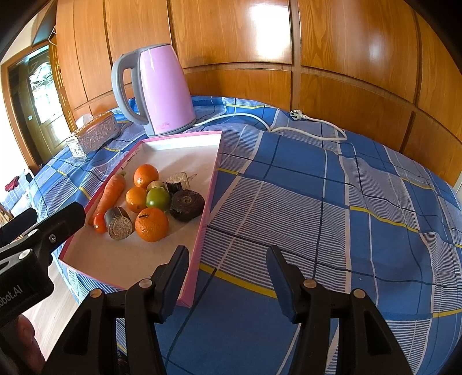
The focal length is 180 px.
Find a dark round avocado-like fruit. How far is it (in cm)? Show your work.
Pixel: (186, 206)
Edge pixels: (183, 221), (191, 190)
Span in pixels = √((191 − 183)² + (221 − 190)²) = 32 px
Actual span ≈ 3.8 cm
Distance from the camera = focal length × actual span / span in pixels = 180 × 3.8 / 32 = 21.4 cm
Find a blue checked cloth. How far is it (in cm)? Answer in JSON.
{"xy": [352, 211], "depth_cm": 20.7}
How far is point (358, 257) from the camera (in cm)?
15.7
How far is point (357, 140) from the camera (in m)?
0.340
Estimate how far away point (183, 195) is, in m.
0.207
